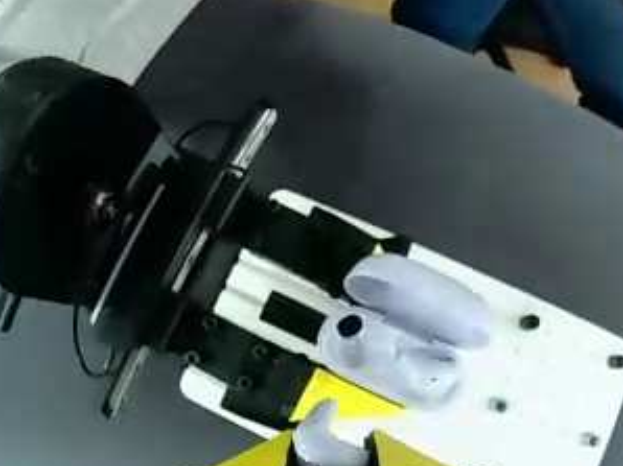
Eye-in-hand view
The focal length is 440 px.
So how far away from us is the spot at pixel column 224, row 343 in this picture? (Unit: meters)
approximately 0.147 meters
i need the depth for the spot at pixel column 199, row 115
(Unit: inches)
approximately 13.8 inches
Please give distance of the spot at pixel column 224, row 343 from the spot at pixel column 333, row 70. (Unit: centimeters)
approximately 27.5 centimeters
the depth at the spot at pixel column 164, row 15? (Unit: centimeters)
approximately 35.6 centimeters
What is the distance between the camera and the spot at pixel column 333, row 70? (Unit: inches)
approximately 13.9 inches
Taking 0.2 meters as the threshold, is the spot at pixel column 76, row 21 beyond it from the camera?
yes
